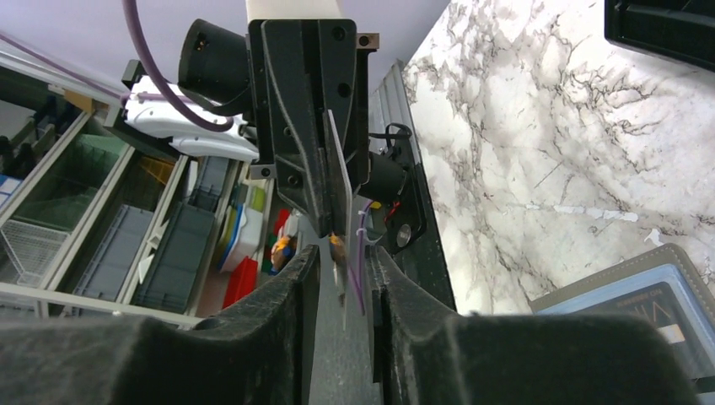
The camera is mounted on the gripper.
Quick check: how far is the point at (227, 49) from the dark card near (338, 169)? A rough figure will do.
16 centimetres
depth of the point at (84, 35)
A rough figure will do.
62 centimetres
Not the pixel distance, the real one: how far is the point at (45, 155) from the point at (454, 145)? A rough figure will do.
274 centimetres
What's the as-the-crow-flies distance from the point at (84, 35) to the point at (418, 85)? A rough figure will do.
58 centimetres
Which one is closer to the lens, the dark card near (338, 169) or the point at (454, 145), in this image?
the dark card near (338, 169)
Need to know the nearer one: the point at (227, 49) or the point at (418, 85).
the point at (227, 49)
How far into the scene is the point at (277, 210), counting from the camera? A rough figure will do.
247 centimetres
